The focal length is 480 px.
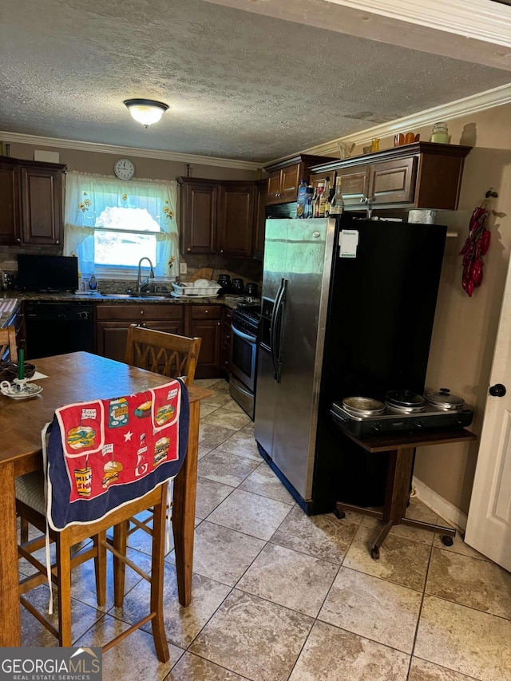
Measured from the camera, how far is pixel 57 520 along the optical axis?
4.42 feet

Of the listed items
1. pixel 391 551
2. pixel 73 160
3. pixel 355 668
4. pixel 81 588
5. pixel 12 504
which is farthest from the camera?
pixel 73 160

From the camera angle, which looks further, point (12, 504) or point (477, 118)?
point (477, 118)

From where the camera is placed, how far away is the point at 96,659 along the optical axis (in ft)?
5.56

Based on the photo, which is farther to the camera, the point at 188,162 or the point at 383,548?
the point at 188,162

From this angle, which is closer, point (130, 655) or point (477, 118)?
point (130, 655)

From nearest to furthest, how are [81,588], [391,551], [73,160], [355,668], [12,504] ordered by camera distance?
[12,504] < [355,668] < [81,588] < [391,551] < [73,160]

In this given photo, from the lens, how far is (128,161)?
519cm

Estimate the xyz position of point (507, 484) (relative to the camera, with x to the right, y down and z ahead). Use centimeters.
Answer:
(127, 72, 240)

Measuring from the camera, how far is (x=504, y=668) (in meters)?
1.86

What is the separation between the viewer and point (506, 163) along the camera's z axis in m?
2.46

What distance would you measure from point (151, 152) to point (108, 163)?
0.47 metres

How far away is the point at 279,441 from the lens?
127 inches

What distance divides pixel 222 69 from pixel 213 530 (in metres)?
2.50

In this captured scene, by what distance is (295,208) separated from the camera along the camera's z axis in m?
4.12

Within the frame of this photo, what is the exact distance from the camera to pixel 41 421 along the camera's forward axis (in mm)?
1599

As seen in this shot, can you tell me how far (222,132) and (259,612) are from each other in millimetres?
3610

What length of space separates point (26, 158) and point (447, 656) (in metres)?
5.28

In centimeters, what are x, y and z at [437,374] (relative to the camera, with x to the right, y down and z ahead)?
(113, 21, 296)

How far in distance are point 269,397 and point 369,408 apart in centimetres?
98

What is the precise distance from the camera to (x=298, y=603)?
7.02 ft

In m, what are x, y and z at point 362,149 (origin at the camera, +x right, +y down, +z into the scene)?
(0.84, -1.50, 3.75)

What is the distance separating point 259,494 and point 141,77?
262cm
